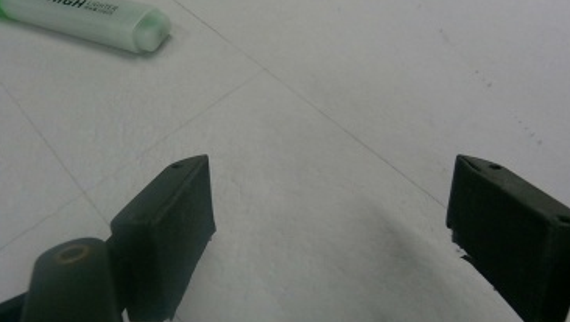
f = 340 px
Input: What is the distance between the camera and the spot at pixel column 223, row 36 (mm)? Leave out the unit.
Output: 175
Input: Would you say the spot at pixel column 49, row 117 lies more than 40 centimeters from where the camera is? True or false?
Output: false
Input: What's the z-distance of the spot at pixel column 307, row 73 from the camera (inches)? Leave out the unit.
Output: 6.4
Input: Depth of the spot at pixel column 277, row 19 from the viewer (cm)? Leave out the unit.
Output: 18.2
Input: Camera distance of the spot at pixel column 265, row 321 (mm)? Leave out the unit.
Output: 108
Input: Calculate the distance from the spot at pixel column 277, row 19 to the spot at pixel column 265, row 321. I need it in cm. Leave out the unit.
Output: 14.7
